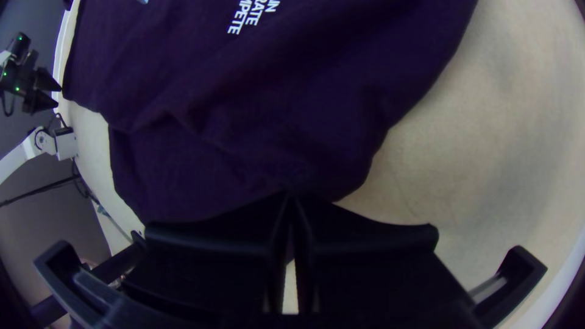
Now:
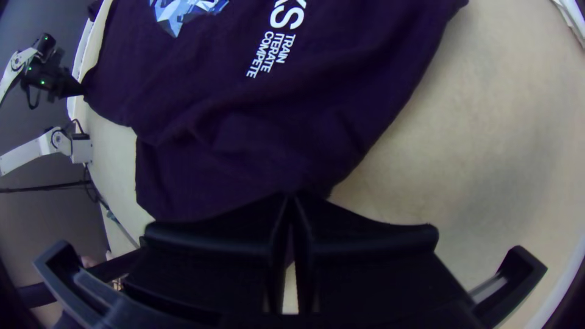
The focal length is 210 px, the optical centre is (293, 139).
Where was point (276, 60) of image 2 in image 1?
[265, 9]
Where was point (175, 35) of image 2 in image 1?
[145, 1]
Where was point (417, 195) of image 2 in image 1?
[447, 177]
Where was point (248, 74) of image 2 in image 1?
[230, 31]
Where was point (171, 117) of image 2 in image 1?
[142, 95]
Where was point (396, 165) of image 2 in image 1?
[425, 140]
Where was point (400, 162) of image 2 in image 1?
[430, 137]
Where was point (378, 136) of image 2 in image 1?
[406, 104]
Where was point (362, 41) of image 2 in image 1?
out of view
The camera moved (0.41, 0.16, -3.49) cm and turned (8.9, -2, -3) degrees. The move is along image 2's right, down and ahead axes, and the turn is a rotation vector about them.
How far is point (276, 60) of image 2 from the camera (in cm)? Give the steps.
In image 1: (265, 9)
Lens distortion: too large to triangulate
Depth ≈ 13.9 cm
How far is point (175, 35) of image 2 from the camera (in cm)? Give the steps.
In image 1: (145, 1)
Lens distortion: too large to triangulate
Depth ≈ 18.3 cm
